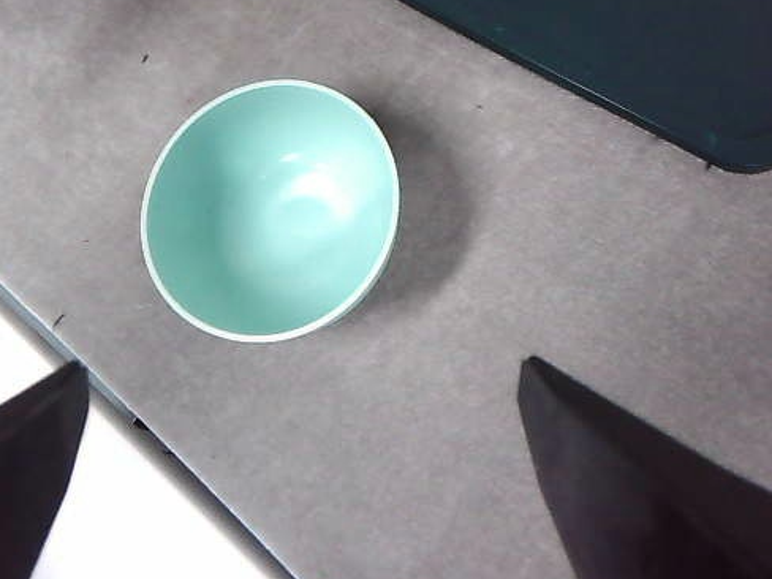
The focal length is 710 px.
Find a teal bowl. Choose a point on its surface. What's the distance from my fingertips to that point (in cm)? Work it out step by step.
Where the fingertips would meet: at (309, 382), depth ≈ 12.3 cm
Teal bowl: at (271, 212), depth ≈ 36.6 cm
Forward = object depth − fingertip depth = 36.6 − 12.3 = 24.3 cm
Right of the fingertips ≈ -1.8 cm
Down from the fingertips ≈ -2.9 cm
Total distance = √(forward² + right² + down²) = √(24.3² + (-1.8)² + (-2.9)²) = 24.5 cm
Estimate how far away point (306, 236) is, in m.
0.357
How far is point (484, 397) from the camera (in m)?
0.313
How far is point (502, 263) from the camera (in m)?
0.327
